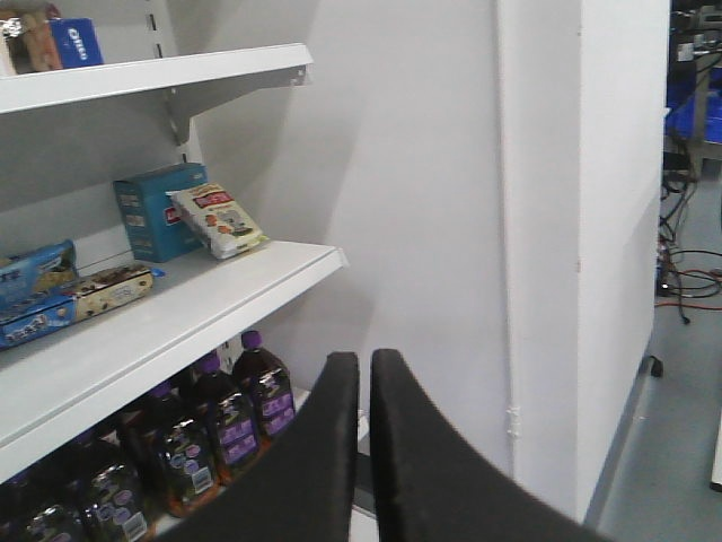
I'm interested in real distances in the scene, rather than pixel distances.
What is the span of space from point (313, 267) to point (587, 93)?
1.560 ft

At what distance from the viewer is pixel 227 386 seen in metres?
0.841

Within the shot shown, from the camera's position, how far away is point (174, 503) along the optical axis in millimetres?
776

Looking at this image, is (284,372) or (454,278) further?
(454,278)

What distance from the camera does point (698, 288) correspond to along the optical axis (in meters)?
2.225

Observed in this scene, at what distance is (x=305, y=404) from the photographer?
0.091m

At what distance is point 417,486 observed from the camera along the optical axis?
70 millimetres

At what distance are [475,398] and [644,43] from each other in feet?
2.590

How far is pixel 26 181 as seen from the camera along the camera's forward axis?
0.849m

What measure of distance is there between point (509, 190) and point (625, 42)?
1.194 ft

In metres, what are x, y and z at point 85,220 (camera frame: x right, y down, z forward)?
(-0.450, -0.054, 0.931)

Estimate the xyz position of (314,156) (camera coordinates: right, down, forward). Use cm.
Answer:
(-8.8, -19.2, 110.7)

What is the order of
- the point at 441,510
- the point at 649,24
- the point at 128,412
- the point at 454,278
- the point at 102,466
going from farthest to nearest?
the point at 649,24 → the point at 454,278 → the point at 128,412 → the point at 102,466 → the point at 441,510

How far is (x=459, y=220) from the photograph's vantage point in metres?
0.966

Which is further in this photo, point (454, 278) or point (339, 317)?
point (339, 317)

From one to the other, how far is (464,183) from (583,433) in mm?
515

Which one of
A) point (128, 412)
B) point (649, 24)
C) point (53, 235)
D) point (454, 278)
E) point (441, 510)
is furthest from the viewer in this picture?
point (649, 24)

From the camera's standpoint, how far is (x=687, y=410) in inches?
61.21

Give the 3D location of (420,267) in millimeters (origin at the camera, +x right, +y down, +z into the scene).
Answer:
(116, 25, 1050)

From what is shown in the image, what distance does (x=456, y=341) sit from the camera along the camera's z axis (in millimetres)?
1063

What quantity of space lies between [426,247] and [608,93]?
393 millimetres

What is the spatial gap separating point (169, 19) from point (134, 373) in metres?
0.725
